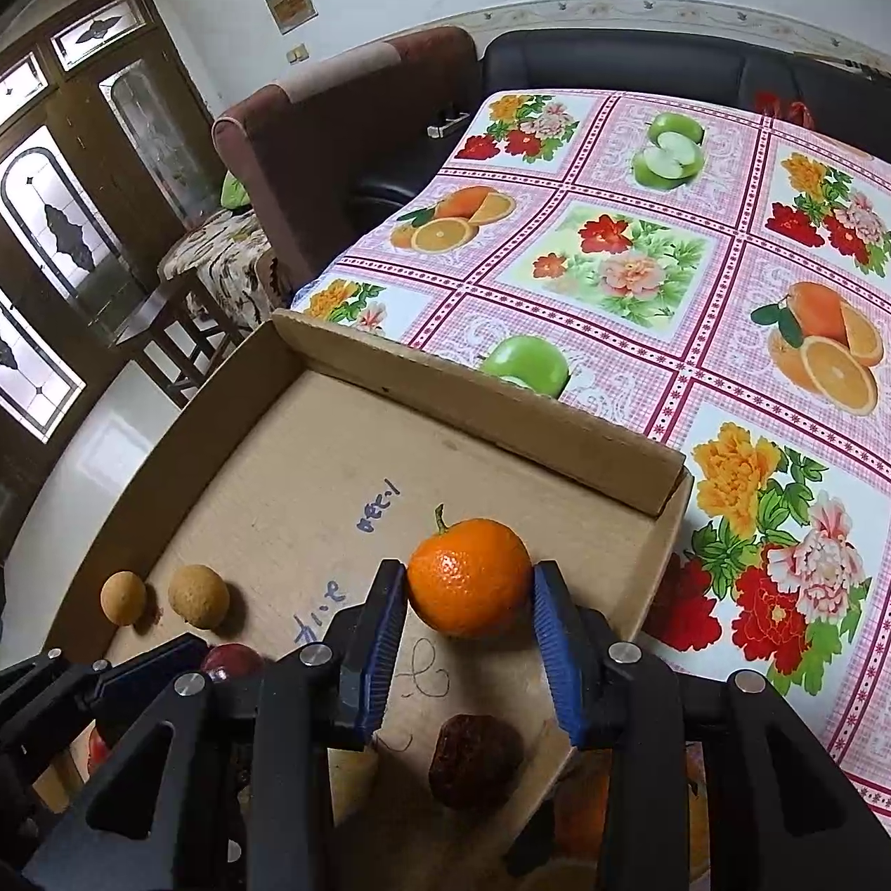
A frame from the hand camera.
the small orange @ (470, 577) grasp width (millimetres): 35
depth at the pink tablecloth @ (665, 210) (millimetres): 217
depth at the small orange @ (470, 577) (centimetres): 11.1
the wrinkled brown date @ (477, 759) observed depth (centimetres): 10.0
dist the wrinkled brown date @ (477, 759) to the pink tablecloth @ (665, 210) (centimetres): 29.4
